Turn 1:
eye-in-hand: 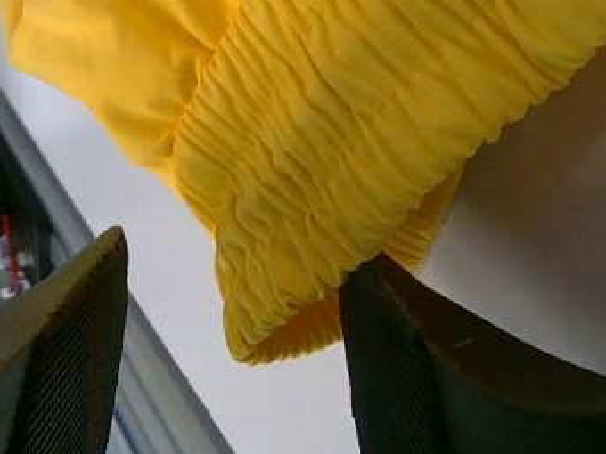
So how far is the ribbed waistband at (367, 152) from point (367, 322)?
0.027m
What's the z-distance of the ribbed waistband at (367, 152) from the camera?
0.112m
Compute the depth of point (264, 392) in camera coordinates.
0.261m
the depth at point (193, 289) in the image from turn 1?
0.296m
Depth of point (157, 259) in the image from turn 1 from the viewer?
0.322m
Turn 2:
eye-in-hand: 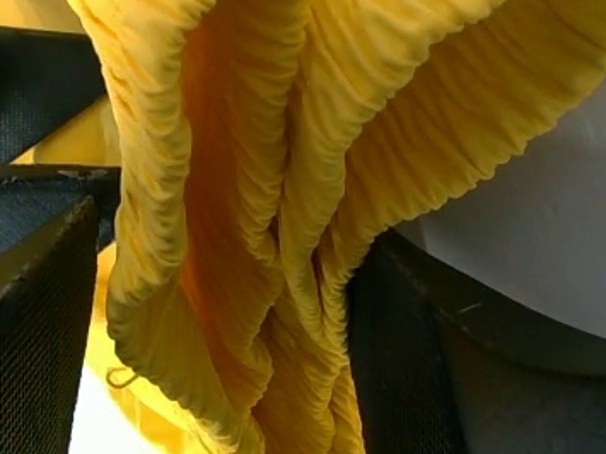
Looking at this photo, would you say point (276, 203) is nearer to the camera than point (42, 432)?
No
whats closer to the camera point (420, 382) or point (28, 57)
Point (420, 382)
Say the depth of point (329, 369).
0.145m
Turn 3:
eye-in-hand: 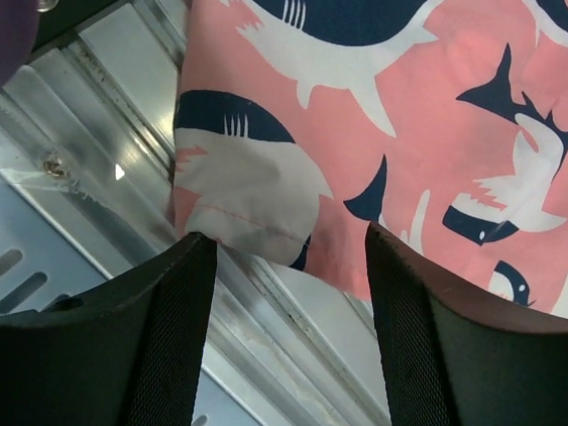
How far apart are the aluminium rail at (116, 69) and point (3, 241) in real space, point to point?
0.068m
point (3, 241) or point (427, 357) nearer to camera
Point (427, 357)
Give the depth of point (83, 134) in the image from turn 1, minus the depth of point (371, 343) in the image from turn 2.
0.258m
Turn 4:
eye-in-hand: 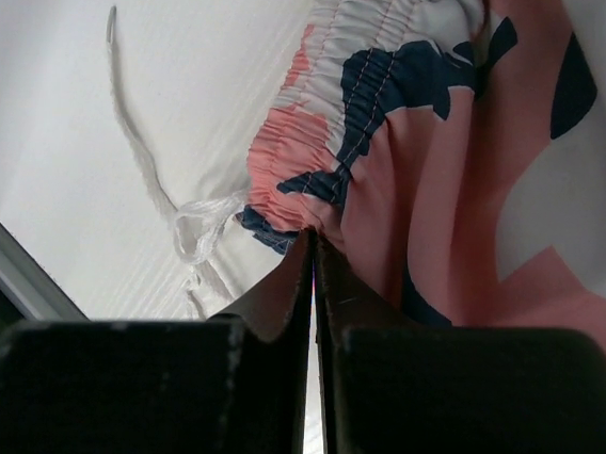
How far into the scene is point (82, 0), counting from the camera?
0.197m
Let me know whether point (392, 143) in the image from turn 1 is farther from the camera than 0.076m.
Yes
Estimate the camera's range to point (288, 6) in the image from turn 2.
0.095m
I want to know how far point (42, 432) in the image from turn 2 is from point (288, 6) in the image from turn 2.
0.073m
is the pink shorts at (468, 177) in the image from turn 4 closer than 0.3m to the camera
Yes
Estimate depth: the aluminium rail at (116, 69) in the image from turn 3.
0.141m
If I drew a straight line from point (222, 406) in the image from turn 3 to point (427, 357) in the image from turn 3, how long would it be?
0.117m
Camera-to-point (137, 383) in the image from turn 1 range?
0.378m
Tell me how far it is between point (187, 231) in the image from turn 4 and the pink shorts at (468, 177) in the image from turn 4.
0.127m
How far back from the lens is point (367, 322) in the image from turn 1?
0.114m
